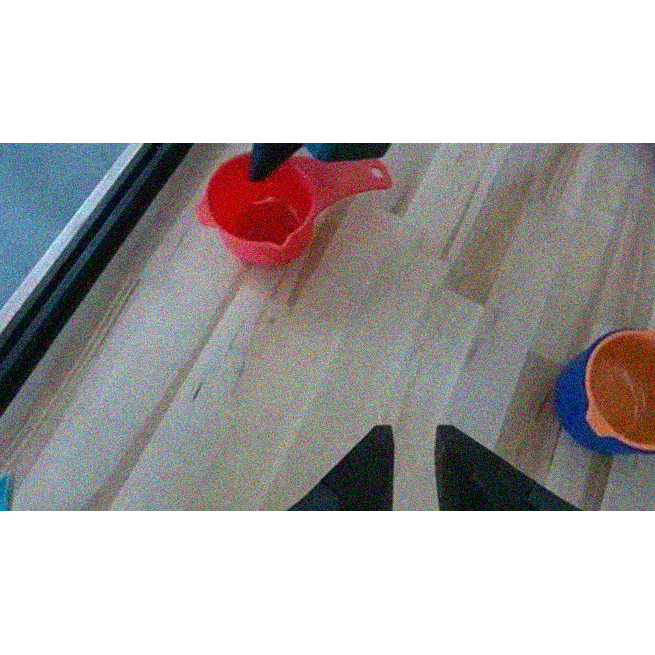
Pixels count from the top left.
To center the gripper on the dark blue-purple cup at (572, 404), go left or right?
right
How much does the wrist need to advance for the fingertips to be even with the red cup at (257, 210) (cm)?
28.1 centimetres
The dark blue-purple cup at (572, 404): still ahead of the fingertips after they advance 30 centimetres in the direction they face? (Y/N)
N
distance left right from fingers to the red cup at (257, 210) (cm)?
left 10.7 centimetres
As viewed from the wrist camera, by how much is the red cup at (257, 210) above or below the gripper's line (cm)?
up 5.3 centimetres
